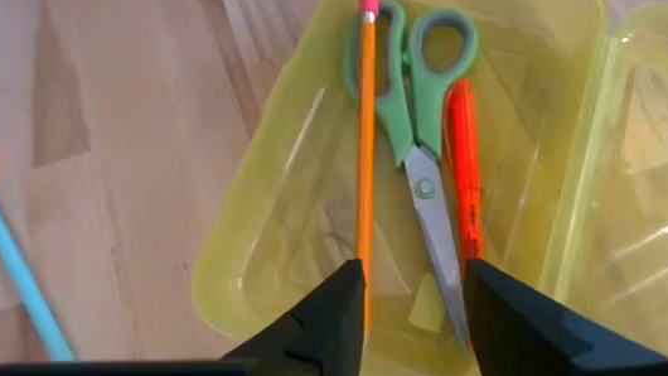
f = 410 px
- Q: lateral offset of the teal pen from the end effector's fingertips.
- I'd say 19.5 centimeters to the left.
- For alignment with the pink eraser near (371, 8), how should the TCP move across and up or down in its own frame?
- Move 1.6 centimeters to the left and 7.8 centimeters up.
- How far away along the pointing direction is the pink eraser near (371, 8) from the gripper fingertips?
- 14.1 centimeters or so.
